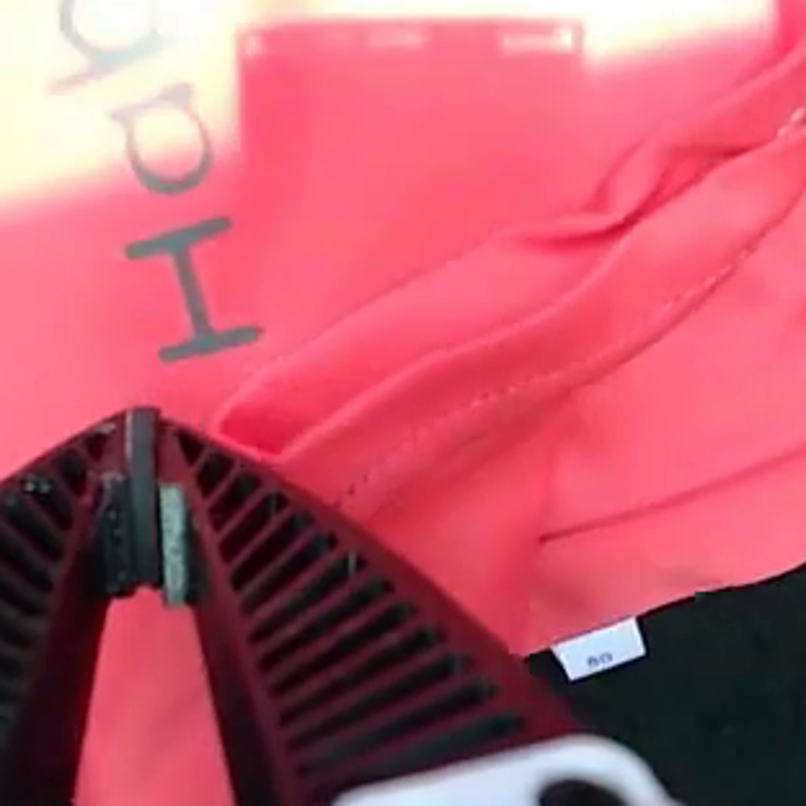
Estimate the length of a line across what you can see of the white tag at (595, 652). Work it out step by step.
Actual size ≈ 1.4 cm
Opposite edges: (561, 665), (641, 635)
Size in pixels = √((641 - 561)² + (665 - 635)²) = 85 px
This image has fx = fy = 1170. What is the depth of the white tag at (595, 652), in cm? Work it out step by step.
Distance = focal length × actual size / size in pixels = 1170 × 1.4 / 85 = 19.3 cm
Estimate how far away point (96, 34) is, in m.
0.153
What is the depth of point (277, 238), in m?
0.161
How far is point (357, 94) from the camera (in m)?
0.155
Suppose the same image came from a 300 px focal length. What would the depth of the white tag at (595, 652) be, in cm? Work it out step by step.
Distance = focal length × actual size / size in pixels = 300 × 1.4 / 85 = 4.9 cm
